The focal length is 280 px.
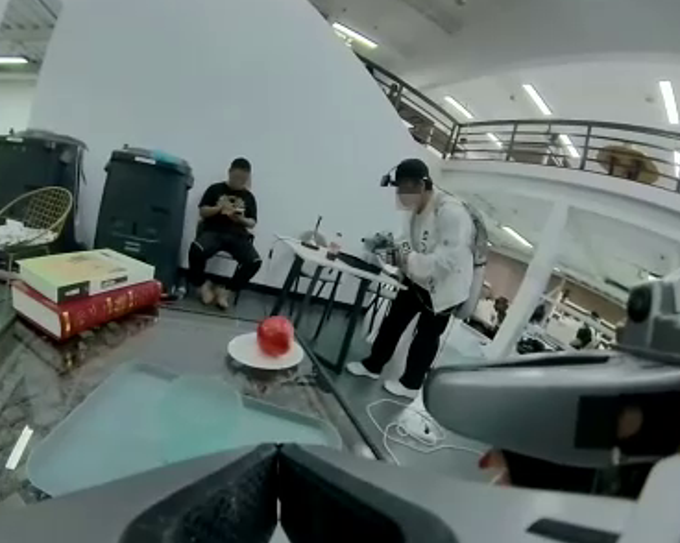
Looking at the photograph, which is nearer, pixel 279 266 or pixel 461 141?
pixel 279 266

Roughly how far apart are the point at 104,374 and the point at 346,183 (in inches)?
113.05

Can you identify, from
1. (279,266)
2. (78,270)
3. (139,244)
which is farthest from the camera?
(279,266)

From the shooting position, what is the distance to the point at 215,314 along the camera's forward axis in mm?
616

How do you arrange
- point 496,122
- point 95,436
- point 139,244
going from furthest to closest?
point 496,122 > point 139,244 > point 95,436

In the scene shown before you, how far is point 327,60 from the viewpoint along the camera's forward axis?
246.8 cm

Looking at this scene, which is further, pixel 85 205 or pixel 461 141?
pixel 461 141

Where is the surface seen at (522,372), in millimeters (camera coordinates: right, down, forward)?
(72, 36, 100)

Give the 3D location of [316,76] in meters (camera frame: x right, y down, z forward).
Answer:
(-0.135, -1.864, 2.464)

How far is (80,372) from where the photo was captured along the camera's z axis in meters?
0.268

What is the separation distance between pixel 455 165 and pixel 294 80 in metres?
3.581

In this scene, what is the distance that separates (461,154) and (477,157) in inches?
13.45

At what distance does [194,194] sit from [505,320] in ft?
13.575

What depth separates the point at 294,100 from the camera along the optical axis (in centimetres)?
242.9

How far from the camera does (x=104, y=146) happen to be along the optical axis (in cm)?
170.0

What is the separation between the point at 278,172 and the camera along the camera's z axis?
2.537 meters

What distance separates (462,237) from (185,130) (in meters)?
2.240

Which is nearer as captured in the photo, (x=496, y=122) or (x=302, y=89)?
(x=302, y=89)

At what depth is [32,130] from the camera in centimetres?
102.7

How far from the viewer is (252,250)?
2147mm

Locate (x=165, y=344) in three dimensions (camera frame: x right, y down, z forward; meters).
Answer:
(-0.313, 0.129, 0.426)

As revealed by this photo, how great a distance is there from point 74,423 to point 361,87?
3299mm

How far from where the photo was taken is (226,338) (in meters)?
0.530
